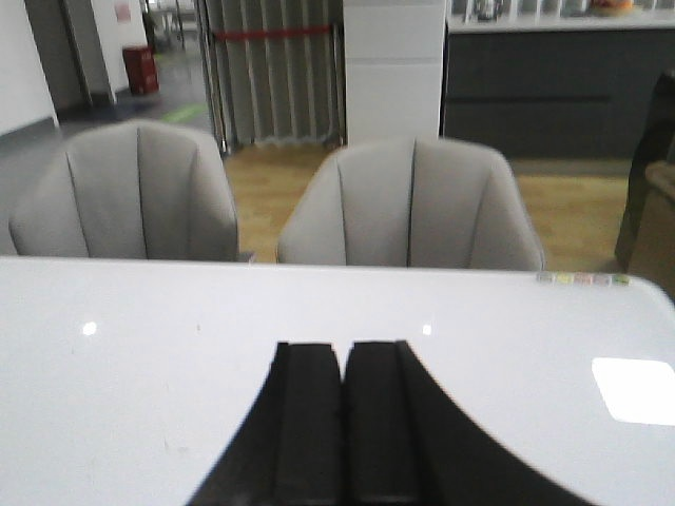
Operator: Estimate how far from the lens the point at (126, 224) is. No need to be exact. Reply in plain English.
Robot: The range from the camera to the point at (126, 224) is 122 cm.
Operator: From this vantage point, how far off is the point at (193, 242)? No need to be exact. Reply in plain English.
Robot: The camera sees the point at (193, 242) at a depth of 117 cm.
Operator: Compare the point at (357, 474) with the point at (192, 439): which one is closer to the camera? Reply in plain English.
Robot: Between the point at (357, 474) and the point at (192, 439), the one closer to the camera is the point at (357, 474).
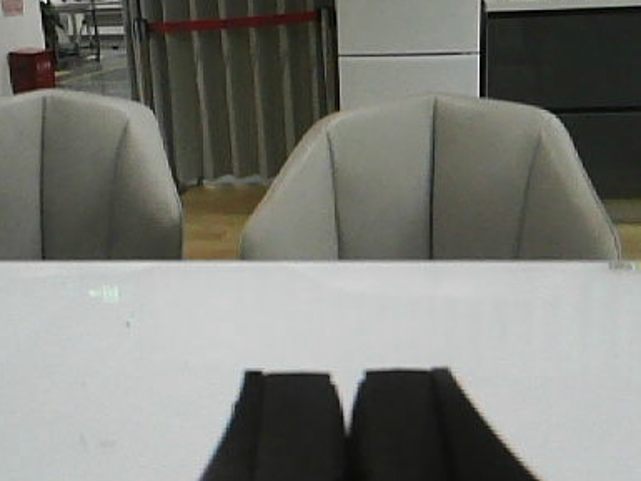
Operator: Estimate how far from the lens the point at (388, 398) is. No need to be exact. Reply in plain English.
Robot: The range from the camera to the point at (388, 398) is 12 cm.
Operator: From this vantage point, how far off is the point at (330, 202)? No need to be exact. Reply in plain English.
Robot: The camera sees the point at (330, 202) at a depth of 113 cm.
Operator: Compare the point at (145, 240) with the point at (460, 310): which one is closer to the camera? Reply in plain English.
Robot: Between the point at (145, 240) and the point at (460, 310), the one closer to the camera is the point at (460, 310).
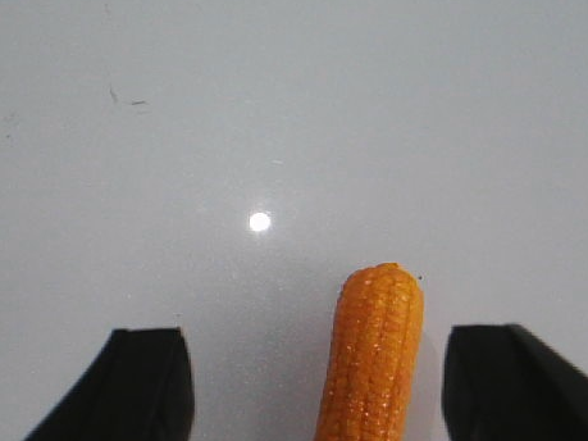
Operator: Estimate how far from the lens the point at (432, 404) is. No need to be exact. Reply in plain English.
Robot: The range from the camera to the point at (432, 404) is 33 cm.
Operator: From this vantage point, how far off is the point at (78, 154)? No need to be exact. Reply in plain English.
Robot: The camera sees the point at (78, 154) at a depth of 44 cm.
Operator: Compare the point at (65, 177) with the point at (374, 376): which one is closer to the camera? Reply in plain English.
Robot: Between the point at (65, 177) and the point at (374, 376), the one closer to the camera is the point at (374, 376).
